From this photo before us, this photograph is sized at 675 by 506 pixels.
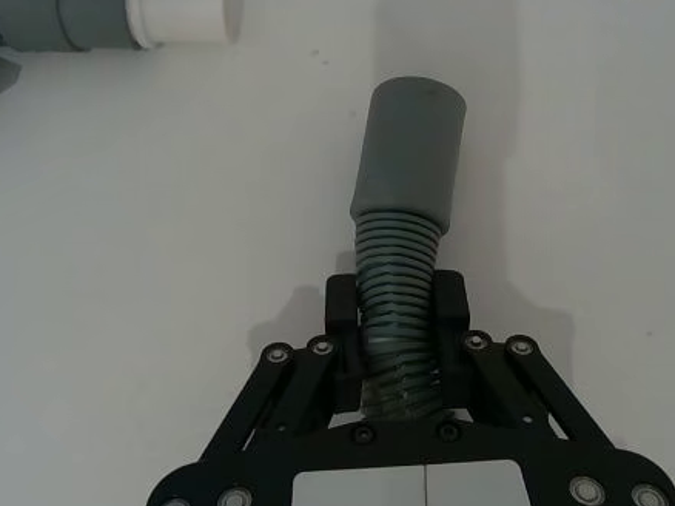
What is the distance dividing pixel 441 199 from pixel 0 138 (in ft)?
0.511

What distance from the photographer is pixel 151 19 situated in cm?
20.4

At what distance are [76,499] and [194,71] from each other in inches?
5.63

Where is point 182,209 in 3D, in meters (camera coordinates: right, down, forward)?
(-0.051, -0.015, 0.204)

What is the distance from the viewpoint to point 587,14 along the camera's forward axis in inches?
8.24

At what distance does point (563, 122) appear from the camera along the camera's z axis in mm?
200

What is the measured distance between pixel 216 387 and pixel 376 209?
0.073 m

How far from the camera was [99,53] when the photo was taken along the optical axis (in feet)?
0.721

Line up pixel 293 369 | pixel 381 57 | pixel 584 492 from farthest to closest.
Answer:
1. pixel 381 57
2. pixel 293 369
3. pixel 584 492

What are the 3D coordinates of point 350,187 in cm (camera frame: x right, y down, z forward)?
(0.5, -2.2, 20.3)

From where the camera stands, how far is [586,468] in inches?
4.37

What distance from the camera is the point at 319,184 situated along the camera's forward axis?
7.99 inches

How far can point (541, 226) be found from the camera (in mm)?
193

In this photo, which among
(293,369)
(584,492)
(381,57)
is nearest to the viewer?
(584,492)

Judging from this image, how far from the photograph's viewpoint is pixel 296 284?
19.4cm

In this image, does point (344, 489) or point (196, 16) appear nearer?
point (344, 489)

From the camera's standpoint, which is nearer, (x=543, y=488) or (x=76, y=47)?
(x=543, y=488)

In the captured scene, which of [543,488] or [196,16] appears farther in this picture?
[196,16]

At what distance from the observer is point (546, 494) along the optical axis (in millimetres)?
107

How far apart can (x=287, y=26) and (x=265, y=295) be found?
0.099 meters

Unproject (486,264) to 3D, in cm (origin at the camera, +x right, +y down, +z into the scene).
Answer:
(4.8, 0.4, 19.2)

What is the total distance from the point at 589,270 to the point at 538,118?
0.055 m
